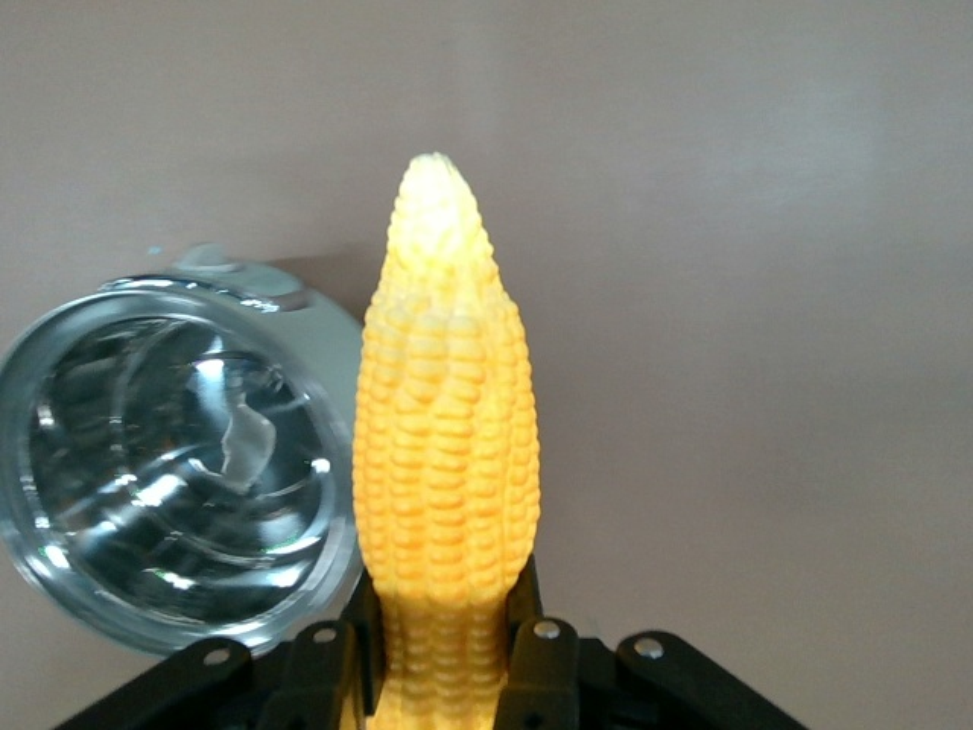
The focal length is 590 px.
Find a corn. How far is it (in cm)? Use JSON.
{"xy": [447, 472], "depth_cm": 12.1}
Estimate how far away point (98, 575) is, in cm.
37.3
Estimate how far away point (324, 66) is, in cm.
41.4
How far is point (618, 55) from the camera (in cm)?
39.3
